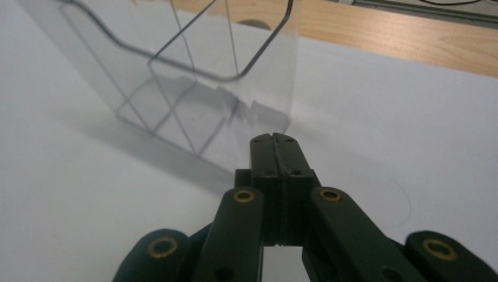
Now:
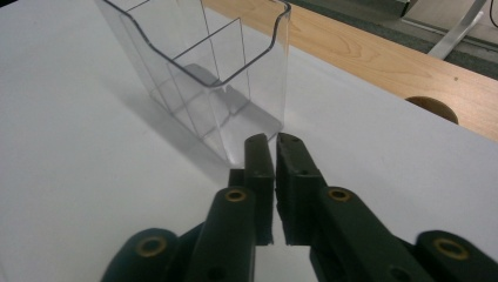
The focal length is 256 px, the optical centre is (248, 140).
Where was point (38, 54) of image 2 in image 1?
out of view
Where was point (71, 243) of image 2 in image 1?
out of view
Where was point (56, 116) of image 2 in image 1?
out of view
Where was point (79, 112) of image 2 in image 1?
out of view
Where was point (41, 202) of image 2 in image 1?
out of view
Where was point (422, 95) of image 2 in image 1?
[247, 18]
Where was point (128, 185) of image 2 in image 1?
out of view
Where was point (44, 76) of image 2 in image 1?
out of view
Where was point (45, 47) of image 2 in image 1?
out of view
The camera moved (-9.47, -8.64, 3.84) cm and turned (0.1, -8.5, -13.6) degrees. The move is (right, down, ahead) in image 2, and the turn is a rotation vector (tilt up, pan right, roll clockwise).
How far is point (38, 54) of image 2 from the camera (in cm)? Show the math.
In image 1: out of view, so can't triangulate
Depth ≈ 30.2 cm
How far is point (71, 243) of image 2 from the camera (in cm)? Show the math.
In image 1: out of view, so can't triangulate
Depth ≈ 17.3 cm
